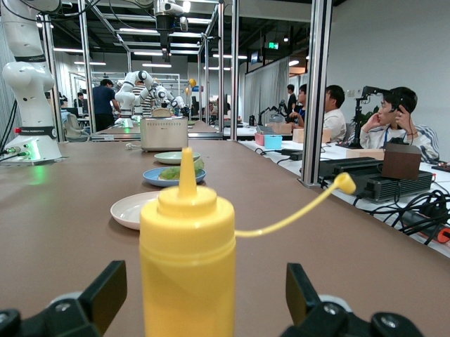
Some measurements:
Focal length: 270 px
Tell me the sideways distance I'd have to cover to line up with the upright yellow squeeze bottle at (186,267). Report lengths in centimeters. 1.2 to the left
